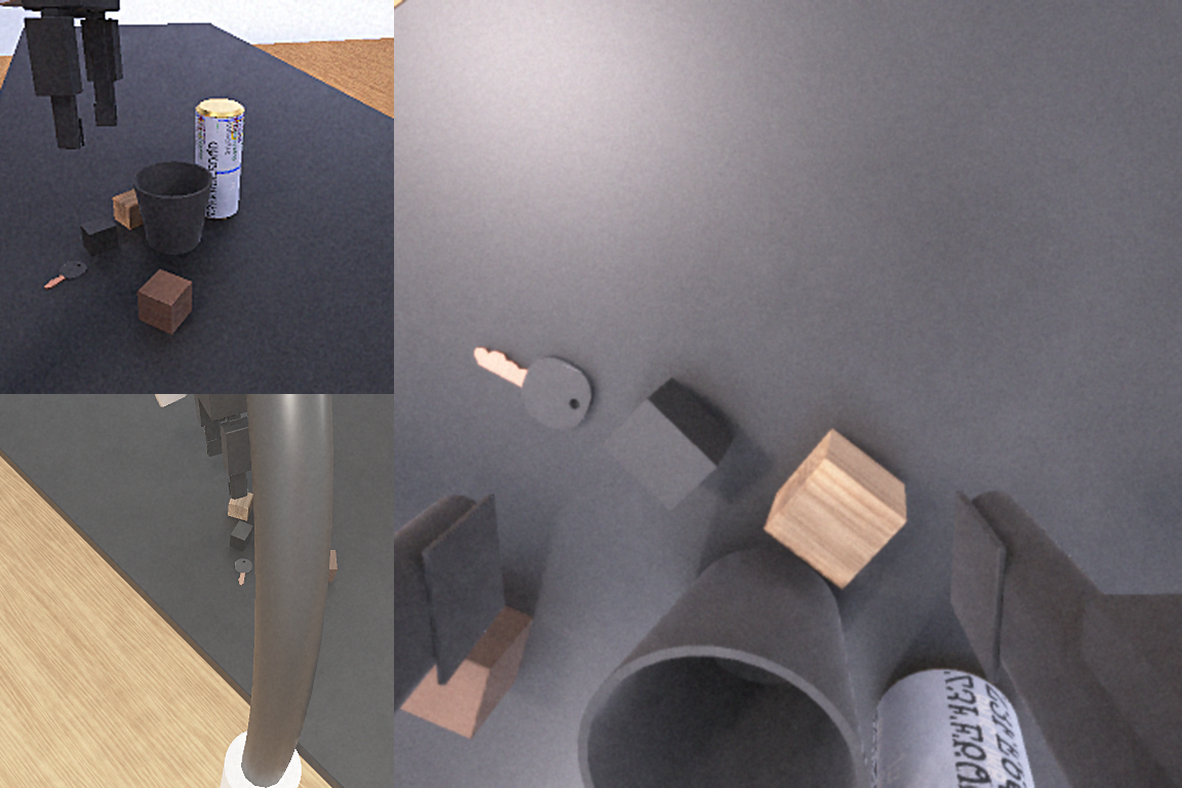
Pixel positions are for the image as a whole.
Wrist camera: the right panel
- the depth at the cup at <731, 700>? (Unit: inches)
- 10.4 in.
- Which is the more distant of the surface at <732, 671> and the cube at <838, 510>?
- The surface at <732, 671>.
- Checking: how far is the surface at <926, 396> from my camera right now? (Unit: inches)
- 9.3 in.
- For this image, is the surface at <813, 190> less than 4 in away from the camera? (Y/N)
- N.
